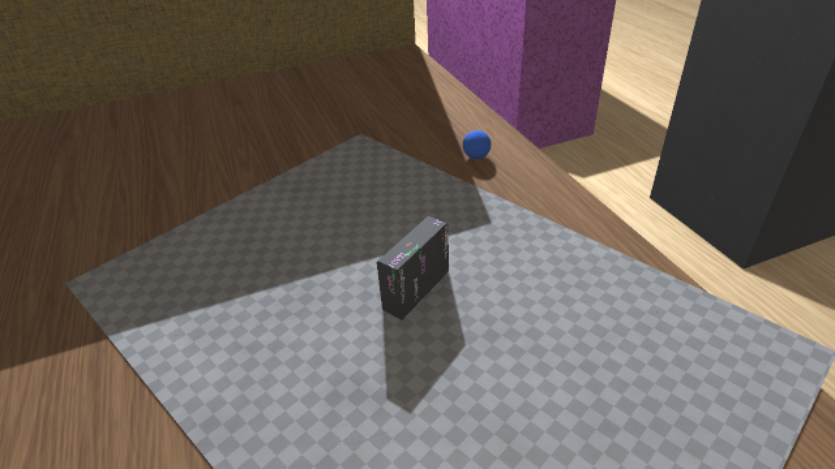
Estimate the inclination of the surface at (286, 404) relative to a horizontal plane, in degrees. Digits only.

0

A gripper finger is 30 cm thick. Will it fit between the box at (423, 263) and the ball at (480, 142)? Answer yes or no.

No.

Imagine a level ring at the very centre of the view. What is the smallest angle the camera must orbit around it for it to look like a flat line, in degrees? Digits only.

39

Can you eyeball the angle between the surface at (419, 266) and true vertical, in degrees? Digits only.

0

